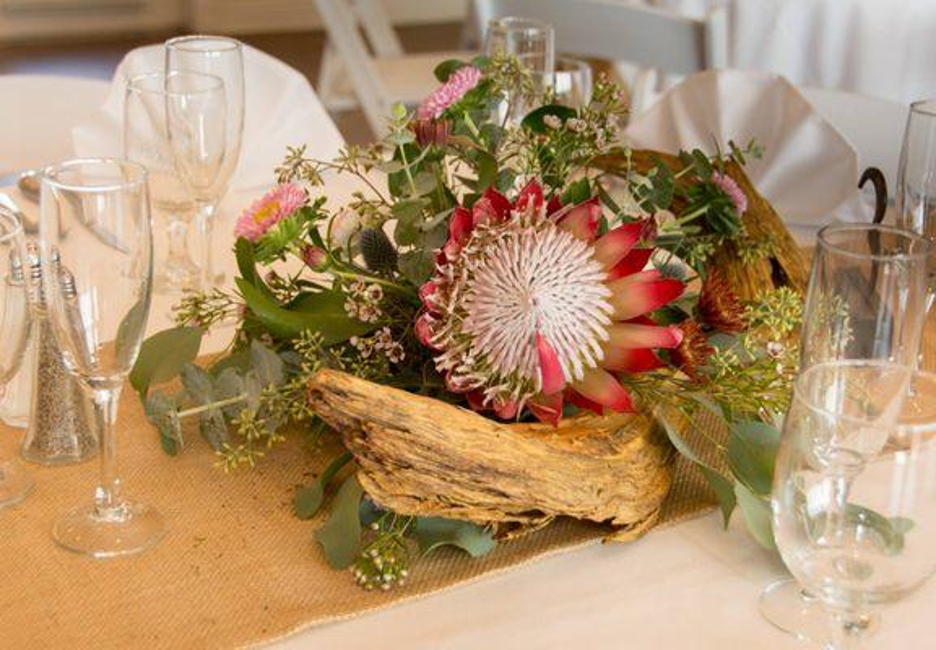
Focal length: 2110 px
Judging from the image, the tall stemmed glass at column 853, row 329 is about 0.222 metres long.
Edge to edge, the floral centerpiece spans 0.392 metres.
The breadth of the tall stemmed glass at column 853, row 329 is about 0.060 metres.
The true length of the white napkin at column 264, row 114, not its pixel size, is 0.233 metres.
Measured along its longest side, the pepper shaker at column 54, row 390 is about 0.138 metres.
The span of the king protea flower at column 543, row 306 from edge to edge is 0.145 metres.
